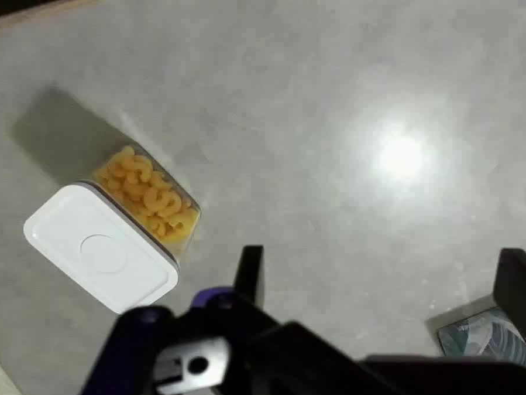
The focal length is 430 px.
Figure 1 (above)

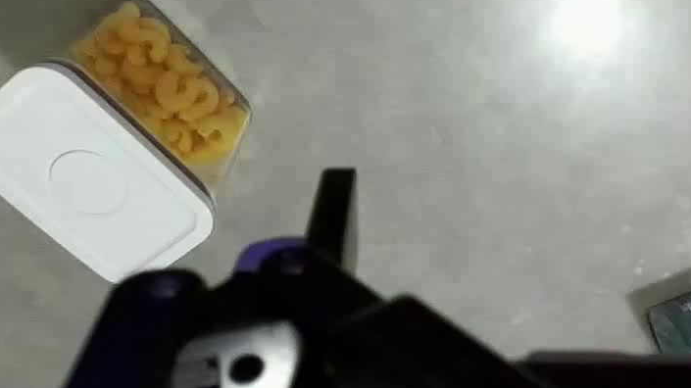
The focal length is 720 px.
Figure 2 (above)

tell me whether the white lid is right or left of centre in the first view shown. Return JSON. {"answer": "left"}
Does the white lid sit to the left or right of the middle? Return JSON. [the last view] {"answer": "left"}
